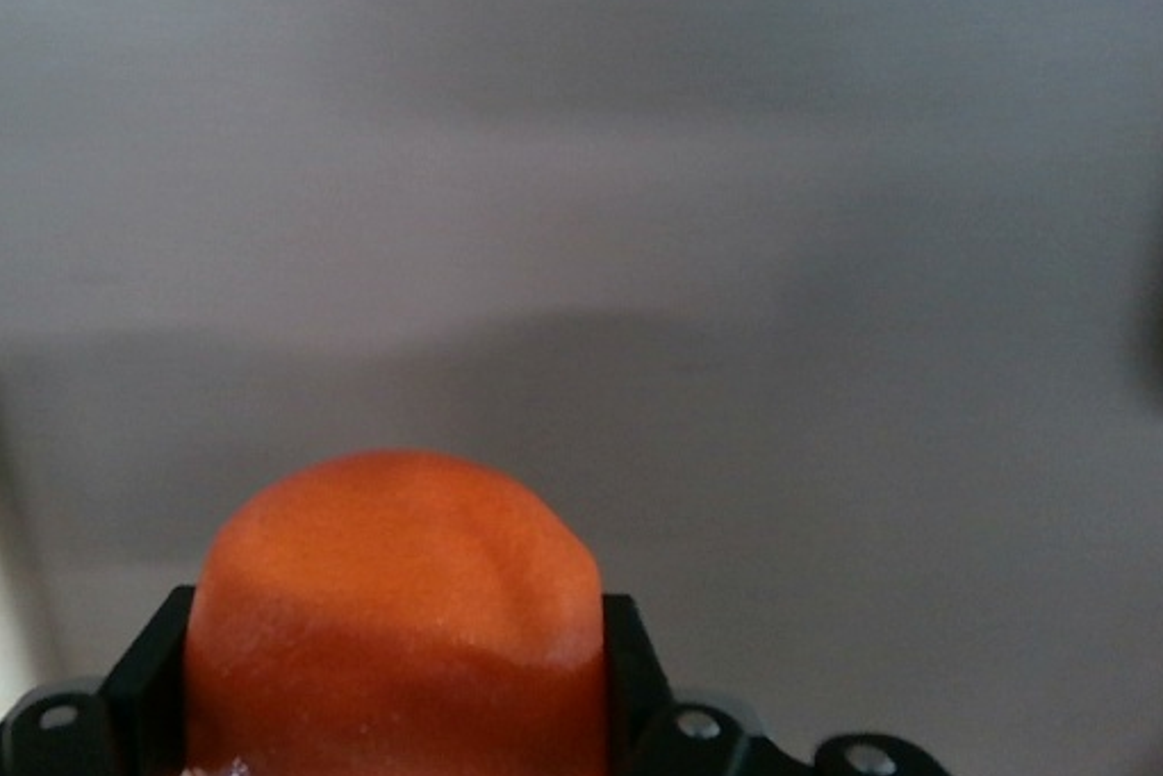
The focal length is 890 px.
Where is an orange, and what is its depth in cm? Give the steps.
Position in the image: (392, 658)
Edge pixels: (185, 656), (601, 656)
Size in the image = 601 - 185 = 416 px
True size: about 6.3 cm
Depth = focal length * true size / size in the image = 890 * 6.3 / 416 = 13.5 cm
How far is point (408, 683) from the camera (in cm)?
12.3
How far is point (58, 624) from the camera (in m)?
0.271
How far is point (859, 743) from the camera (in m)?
0.106
